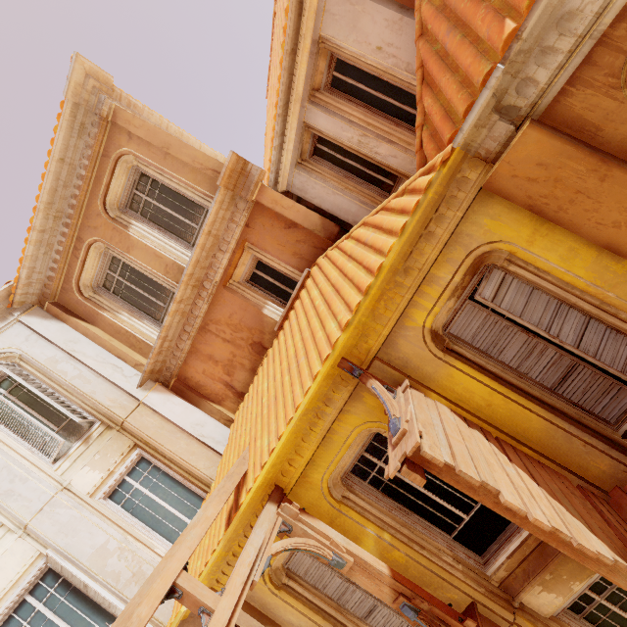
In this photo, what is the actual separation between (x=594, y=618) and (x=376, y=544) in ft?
11.8

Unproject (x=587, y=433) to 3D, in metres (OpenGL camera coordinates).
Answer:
(3.66, -1.60, -4.19)

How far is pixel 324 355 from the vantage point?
409 cm

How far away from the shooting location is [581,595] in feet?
16.2

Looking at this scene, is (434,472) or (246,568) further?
(246,568)

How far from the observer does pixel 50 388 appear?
747 cm

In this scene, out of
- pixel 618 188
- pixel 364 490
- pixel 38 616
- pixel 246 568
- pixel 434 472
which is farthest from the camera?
pixel 38 616

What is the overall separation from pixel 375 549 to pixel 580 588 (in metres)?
3.06

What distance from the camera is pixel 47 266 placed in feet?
26.1

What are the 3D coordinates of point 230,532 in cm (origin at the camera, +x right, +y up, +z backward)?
(-129, -341, -489)

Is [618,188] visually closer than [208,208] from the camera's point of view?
Yes

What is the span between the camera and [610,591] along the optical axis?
478 centimetres

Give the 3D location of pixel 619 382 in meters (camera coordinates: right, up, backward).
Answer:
(4.06, -0.92, -4.16)

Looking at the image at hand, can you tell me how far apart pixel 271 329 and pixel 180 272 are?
254cm

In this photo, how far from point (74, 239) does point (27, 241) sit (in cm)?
91

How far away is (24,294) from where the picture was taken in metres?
7.95

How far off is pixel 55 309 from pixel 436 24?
9769 millimetres

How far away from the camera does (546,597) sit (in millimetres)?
4762

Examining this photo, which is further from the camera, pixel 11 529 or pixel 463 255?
pixel 11 529

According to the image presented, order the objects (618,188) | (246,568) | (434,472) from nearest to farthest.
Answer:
(434,472) < (618,188) < (246,568)

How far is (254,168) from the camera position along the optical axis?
21.2 feet

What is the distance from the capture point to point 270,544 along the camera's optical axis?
4.20 metres

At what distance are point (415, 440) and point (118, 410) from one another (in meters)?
7.13
